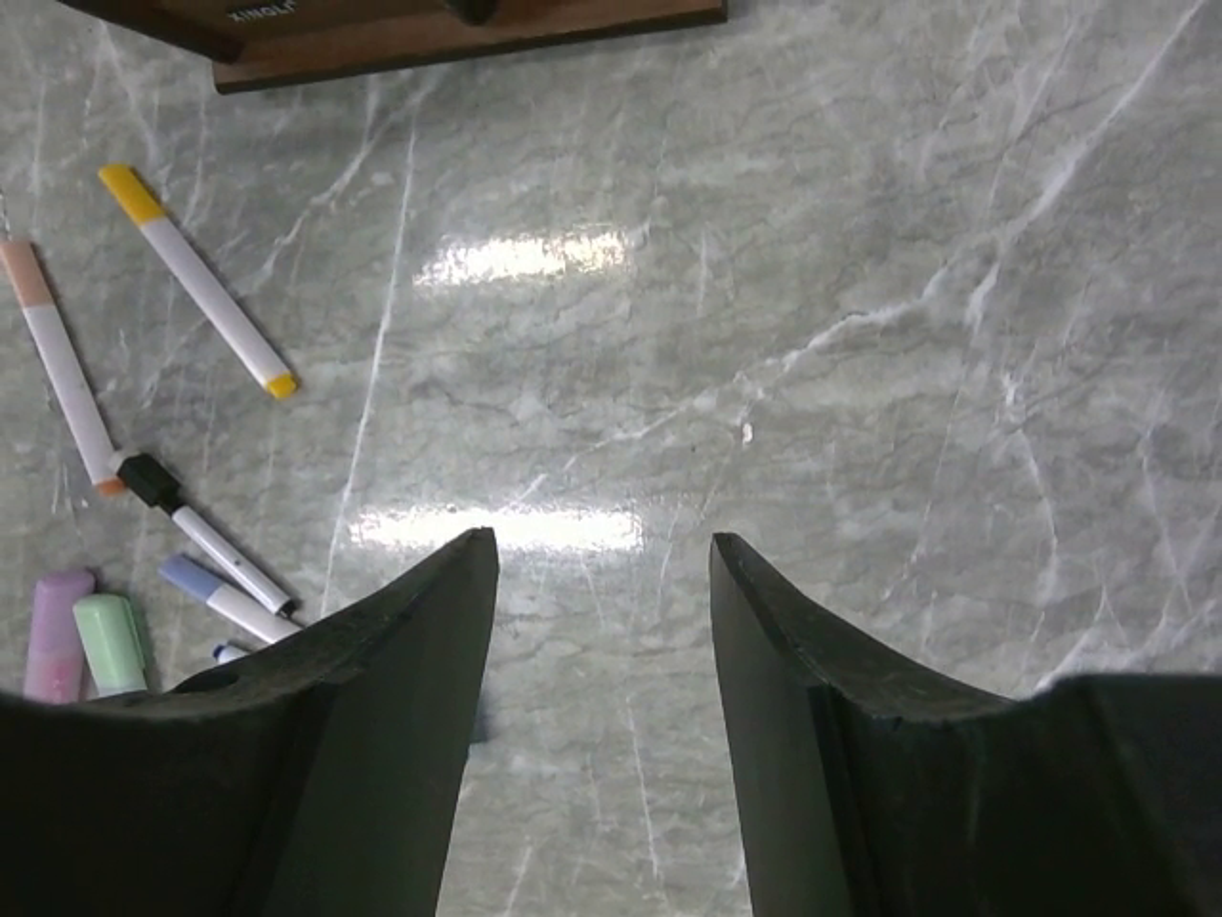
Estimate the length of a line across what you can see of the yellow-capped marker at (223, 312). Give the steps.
Real size ≈ 12.4 cm
Opposite edges: (108, 166), (288, 394)
Size in pixels = sqrt((288 - 108)^2 + (394 - 166)^2) = 290 px
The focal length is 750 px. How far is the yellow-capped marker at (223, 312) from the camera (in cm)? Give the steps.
Depth = focal length * real size / size in pixels = 750 * 12.4 / 290 = 32.1 cm
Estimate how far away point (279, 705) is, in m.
0.064
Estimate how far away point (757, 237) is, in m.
0.268
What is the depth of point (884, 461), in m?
0.273
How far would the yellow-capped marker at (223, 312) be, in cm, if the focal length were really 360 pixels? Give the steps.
Depth = focal length * real size / size in pixels = 360 * 12.4 / 290 = 15.4 cm
